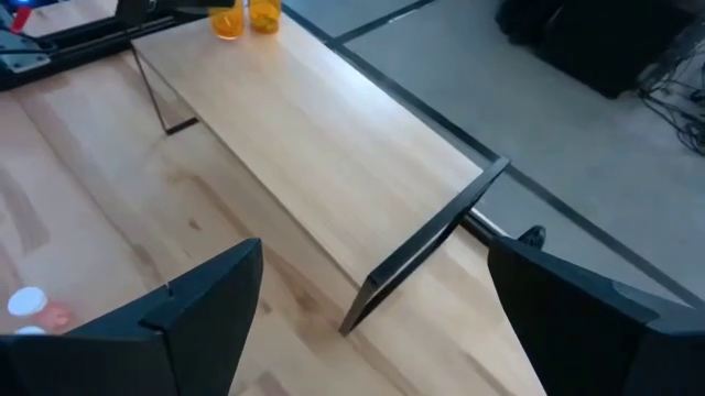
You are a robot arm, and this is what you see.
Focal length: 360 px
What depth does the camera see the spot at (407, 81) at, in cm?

about 202 centimetres

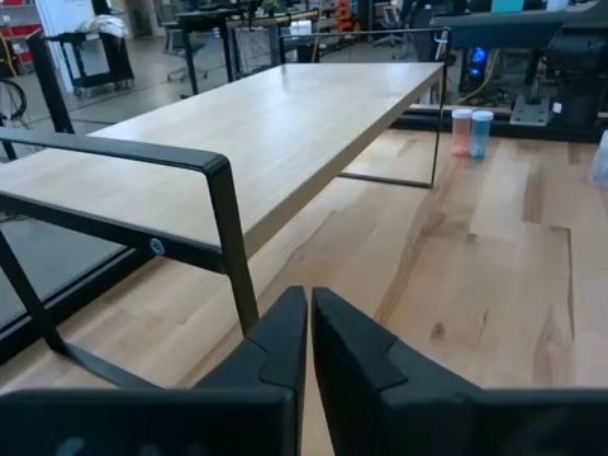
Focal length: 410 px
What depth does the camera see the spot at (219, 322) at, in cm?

about 28 centimetres

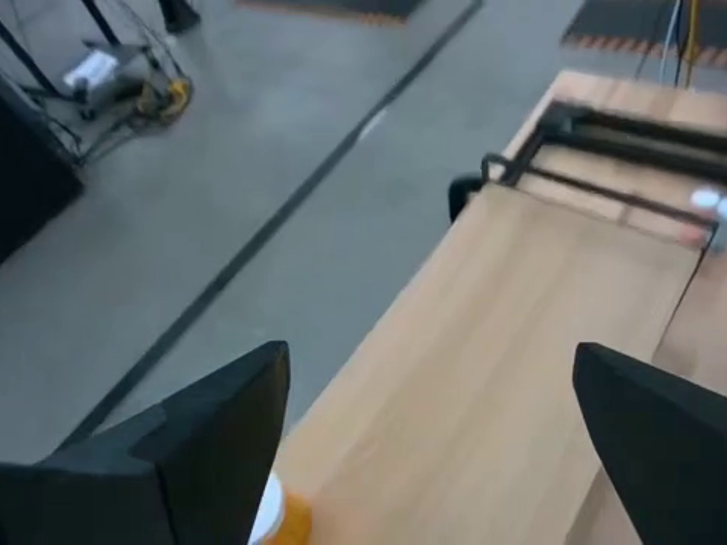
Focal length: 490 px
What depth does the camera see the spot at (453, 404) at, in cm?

about 35 centimetres

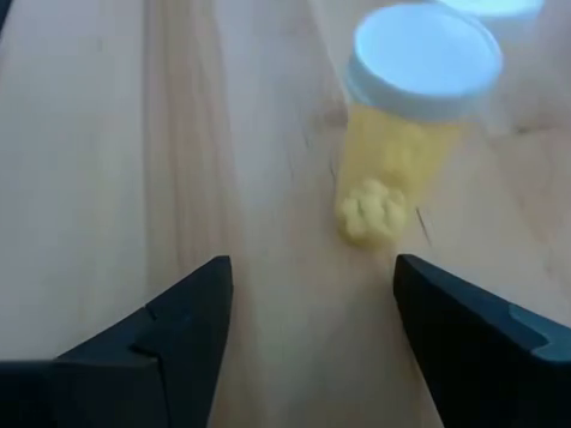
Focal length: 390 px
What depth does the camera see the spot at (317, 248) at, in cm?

about 11 centimetres

